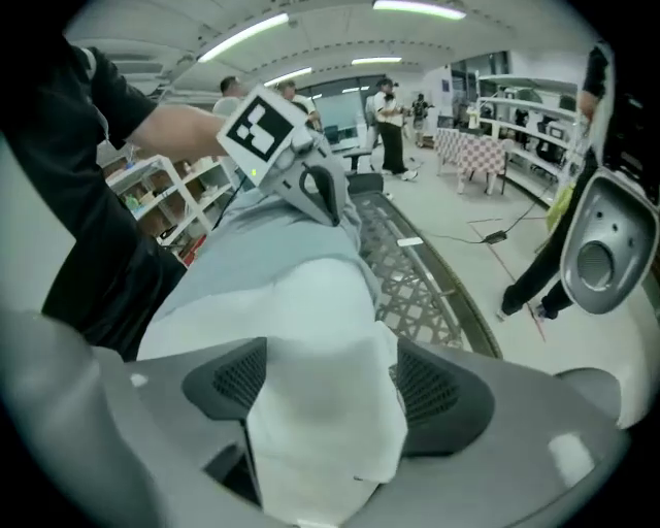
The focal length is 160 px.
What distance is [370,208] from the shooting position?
494 mm

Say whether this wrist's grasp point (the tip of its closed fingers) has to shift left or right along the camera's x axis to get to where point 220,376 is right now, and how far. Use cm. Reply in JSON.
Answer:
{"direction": "left", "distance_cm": 3.5}

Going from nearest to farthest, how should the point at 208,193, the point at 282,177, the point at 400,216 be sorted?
1. the point at 282,177
2. the point at 400,216
3. the point at 208,193

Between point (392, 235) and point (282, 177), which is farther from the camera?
point (392, 235)

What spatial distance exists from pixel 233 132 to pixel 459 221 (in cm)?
184.9

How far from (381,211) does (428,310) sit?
0.341 m

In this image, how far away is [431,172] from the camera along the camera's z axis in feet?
7.174

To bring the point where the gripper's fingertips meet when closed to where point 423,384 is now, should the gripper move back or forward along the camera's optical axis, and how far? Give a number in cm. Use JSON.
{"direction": "back", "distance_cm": 5.2}

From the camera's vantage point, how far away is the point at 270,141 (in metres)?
0.125

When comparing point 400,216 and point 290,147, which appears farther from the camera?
point 400,216

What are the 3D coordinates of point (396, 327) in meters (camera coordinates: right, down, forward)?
(0.109, 0.103, 0.234)

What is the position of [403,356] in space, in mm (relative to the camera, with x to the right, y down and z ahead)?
(39, 49, 71)

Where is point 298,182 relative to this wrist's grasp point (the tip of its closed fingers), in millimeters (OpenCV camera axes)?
(-34, -160, 79)

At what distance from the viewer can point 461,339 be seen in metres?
0.185

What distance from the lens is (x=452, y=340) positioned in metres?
0.190

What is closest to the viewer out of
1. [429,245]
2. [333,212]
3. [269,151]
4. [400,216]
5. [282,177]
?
[269,151]

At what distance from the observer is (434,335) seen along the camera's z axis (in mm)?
206

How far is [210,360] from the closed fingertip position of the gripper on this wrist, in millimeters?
74

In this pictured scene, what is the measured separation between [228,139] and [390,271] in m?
0.330

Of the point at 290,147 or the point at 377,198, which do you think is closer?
the point at 290,147

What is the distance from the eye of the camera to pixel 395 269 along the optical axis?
313mm

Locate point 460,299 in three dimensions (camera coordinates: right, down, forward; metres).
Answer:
(0.232, 0.062, 0.226)

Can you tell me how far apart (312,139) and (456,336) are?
336 mm

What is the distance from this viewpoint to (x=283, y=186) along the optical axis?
0.596 feet

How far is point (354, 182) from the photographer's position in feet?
3.629

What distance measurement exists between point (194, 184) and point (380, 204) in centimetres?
302.2

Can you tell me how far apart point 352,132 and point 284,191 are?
6354 millimetres
